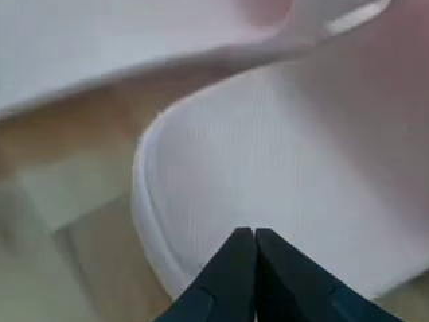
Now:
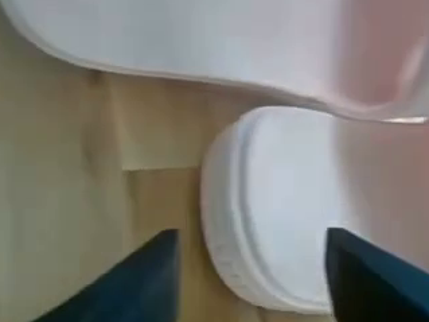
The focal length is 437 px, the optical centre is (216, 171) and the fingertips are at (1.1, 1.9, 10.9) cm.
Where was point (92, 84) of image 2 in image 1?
out of view
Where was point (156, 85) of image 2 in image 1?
[58, 111]
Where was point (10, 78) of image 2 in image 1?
out of view
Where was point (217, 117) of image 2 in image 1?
[142, 119]
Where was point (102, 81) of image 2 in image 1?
out of view
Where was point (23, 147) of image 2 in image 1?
out of view
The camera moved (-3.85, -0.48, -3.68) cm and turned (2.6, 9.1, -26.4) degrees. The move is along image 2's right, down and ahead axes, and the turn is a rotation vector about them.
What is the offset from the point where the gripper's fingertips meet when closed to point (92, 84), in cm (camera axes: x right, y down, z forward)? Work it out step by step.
Match in image 1: out of view, so can't triangulate
Estimated depth: about 16.0 cm
Right of the camera = (x - centre x) * depth / focal length = (92 - 216) * 16.0 / 437 = -4.5 cm
Down from the camera = (y - centre y) * depth / focal length = (84 - 171) * 16.0 / 437 = -3.2 cm
From the fingertips = (right, down, depth) - fingertips = (-4.5, -3.2, 16.0) - (1.1, 1.9, 10.9) = (-5.6, -5.1, 5.1) cm
Between the fingers? no
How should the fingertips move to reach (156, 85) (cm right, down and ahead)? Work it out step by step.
Match in image 1: (58, 111)
Lens distortion: small
Without the rotation = (58, 111) rotated by (-2.6, -9.1, 26.4) degrees = (21, 43)
Parallax in x = 21 - 156 = -135 px
Pixels from centre = 21 - 216 = -195 px
Depth = (focal length * move right - pixels from centre * move ahead) / parallax = (437 * (-3.85) - (-195) * (-3.68)) / (-135) = (-1682.45 - 717.6) / (-135) = -2400.05 / (-135) = 17.8 cm
Right of the camera = (x - centre x) * depth / focal length = (156 - 216) * 17.8 / 437 = -2.4 cm
Down from the camera = (y - centre y) * depth / focal length = (85 - 171) * 17.8 / 437 = -3.5 cm
From the fingertips = (right, down, depth) - fingertips = (-2.4, -3.5, 17.8) - (1.1, 1.9, 10.9) = (-3.5, -5.4, 6.9) cm
Between the fingers? no
